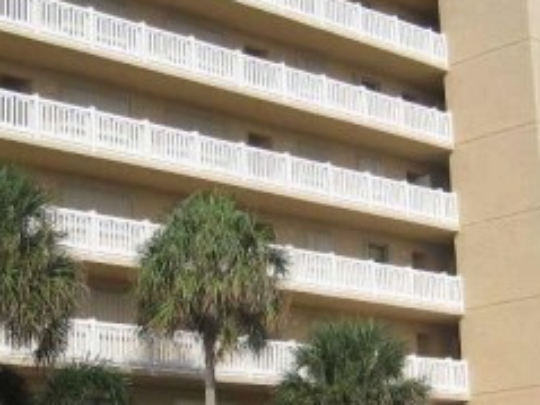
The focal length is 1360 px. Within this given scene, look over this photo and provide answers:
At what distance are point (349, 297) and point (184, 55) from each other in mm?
8321

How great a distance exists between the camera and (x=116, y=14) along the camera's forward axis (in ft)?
125

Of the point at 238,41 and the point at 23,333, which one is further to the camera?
the point at 238,41

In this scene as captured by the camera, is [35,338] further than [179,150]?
No

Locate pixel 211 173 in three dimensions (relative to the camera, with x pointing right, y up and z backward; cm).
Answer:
(-158, 78, -3665)

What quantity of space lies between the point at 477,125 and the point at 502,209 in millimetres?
3033

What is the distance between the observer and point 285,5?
132 ft

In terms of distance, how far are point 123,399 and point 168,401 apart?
742 cm

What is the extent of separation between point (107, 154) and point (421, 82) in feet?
49.6

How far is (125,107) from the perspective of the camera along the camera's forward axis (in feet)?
124

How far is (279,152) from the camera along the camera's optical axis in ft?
131

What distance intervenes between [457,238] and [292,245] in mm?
6427

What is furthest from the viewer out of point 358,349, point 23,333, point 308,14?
point 308,14

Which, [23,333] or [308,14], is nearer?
[23,333]

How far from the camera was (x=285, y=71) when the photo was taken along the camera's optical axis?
130 ft

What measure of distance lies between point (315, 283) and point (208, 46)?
719 cm

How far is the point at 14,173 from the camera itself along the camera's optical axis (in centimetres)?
2591

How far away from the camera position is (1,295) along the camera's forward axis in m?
24.7

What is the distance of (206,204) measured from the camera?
31.1 meters

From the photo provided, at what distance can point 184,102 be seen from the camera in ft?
128

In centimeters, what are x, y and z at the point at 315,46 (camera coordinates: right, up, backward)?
(140, 483, -4265)

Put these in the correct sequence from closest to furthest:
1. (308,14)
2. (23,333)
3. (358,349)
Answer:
(23,333)
(358,349)
(308,14)

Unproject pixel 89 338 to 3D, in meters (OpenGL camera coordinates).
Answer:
(-4.36, -3.27, -32.76)
